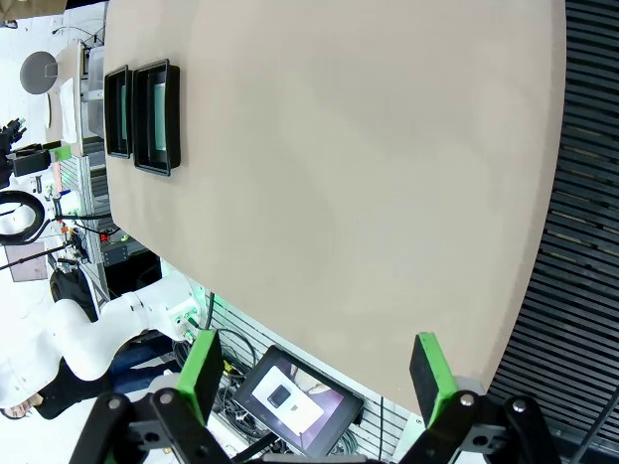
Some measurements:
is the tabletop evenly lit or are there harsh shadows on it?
It's lit fairly evenly, with only soft, faint shading.
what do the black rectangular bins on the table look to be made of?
Probably plastic
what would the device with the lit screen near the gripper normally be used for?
It's normally used for displaying information or a user interface.
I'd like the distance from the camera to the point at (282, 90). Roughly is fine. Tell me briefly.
Roughly 15 inches.
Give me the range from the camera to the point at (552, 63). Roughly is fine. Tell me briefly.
8 inches or so.
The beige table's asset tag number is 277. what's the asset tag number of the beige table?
277
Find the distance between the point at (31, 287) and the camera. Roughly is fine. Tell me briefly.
It's about 91 inches away.
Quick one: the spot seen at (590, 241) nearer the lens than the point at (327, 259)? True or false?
True.
